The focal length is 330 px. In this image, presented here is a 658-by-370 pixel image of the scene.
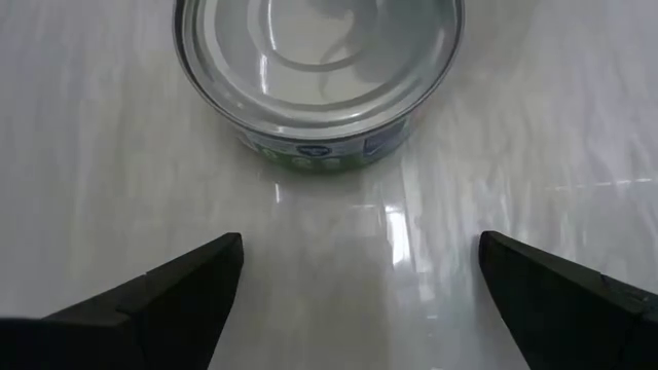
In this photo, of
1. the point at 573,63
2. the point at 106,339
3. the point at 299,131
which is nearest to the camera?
the point at 106,339

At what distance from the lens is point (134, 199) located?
0.115 metres

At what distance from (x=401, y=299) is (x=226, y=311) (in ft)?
0.174

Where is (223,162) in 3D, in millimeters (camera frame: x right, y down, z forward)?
(-37, -9, 114)

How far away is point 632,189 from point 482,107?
0.190 feet

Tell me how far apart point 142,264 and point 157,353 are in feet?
0.188

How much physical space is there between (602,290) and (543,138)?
0.069 meters

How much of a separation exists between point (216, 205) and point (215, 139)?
23mm

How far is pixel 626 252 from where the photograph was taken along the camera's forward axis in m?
0.109

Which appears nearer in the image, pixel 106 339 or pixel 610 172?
pixel 106 339

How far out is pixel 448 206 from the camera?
4.38 inches

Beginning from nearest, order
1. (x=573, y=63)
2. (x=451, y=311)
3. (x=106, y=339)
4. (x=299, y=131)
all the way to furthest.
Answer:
(x=106, y=339), (x=299, y=131), (x=451, y=311), (x=573, y=63)

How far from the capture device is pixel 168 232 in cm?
11.2

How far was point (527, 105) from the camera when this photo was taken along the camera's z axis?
122 millimetres

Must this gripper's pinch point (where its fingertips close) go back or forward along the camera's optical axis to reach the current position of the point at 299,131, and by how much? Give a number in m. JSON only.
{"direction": "back", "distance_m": 0.026}

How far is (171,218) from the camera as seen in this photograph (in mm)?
113

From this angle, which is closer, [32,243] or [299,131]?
[299,131]

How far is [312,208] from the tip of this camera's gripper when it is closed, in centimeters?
2.1

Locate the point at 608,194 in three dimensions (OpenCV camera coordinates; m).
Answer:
(0.096, 0.002, 0.114)

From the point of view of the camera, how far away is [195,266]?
79 mm

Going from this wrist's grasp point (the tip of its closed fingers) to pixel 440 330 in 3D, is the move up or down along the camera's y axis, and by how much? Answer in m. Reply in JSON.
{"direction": "down", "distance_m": 0.025}

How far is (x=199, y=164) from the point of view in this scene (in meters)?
0.115

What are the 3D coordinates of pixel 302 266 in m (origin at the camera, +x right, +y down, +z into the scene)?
(-0.009, 0.025, 0.107)

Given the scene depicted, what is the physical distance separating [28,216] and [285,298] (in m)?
0.098

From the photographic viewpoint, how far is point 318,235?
0.356ft

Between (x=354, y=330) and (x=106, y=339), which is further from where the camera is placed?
(x=354, y=330)

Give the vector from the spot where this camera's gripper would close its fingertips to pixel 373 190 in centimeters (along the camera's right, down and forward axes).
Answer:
(0.4, -1.8, 0.1)
